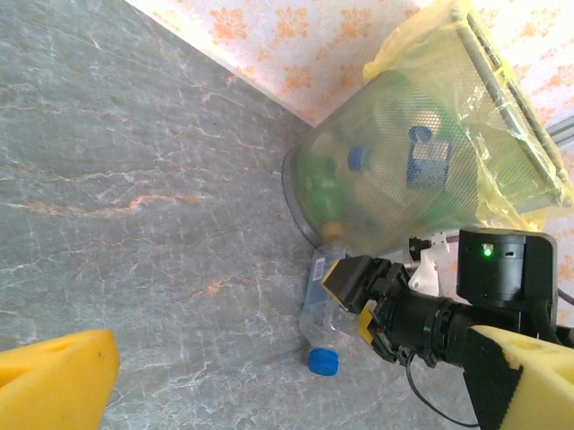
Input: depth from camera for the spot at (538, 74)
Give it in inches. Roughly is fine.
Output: Looks like 24 inches.
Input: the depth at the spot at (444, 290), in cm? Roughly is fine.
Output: Approximately 79 centimetres.
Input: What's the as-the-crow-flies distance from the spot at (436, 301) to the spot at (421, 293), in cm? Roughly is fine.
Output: roughly 2 centimetres
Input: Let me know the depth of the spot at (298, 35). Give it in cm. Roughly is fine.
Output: Estimated at 54 centimetres.
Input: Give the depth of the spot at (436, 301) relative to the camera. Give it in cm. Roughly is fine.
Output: 33 centimetres, roughly.
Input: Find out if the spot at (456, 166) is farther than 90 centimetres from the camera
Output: no
